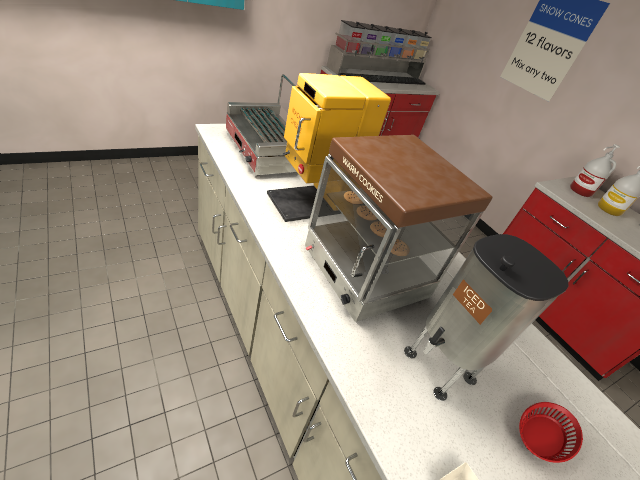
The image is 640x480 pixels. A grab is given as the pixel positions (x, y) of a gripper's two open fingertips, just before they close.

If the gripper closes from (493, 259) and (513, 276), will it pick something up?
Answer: Yes

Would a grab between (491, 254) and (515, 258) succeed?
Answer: No

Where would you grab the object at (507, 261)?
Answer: [[493, 261], [513, 273]]

